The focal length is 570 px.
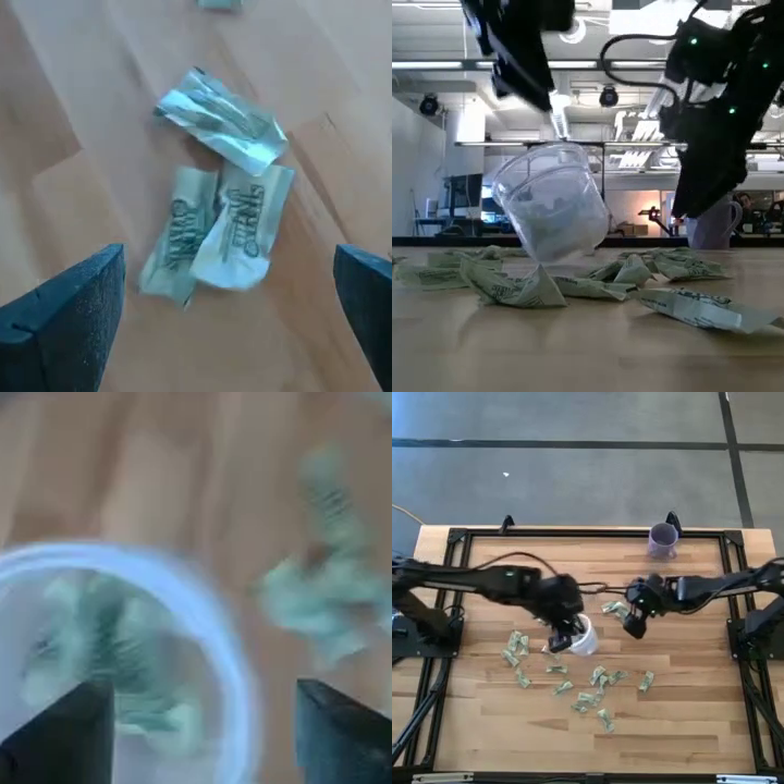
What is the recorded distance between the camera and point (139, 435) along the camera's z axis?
0.952 ft

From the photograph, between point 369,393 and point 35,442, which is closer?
point 35,442

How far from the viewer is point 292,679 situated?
28.7 centimetres

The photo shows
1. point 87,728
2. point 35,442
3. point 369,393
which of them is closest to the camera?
point 87,728

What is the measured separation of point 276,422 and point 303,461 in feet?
0.08

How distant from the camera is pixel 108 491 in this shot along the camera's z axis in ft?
0.92

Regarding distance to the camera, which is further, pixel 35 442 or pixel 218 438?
pixel 218 438

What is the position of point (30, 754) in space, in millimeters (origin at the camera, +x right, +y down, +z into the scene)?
(-21, 22, 72)

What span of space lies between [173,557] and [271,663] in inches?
2.82

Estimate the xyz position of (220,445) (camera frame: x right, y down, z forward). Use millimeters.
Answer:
(12, -74, 301)

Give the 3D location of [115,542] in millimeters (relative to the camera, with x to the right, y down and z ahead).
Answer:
(-40, -22, 276)

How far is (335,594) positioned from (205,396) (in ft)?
0.41

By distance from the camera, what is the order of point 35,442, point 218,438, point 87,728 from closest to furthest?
point 87,728, point 35,442, point 218,438

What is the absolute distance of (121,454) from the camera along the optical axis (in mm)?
286

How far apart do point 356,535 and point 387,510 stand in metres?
0.03

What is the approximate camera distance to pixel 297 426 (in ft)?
1.03

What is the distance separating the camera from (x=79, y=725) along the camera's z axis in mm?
82

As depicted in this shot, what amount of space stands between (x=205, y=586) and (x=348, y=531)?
8.6cm

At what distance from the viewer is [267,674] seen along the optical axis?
11.19 inches

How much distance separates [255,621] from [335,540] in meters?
0.06

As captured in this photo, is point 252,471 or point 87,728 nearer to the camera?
point 87,728

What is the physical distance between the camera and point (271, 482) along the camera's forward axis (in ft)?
1.00

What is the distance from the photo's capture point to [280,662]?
28.7cm
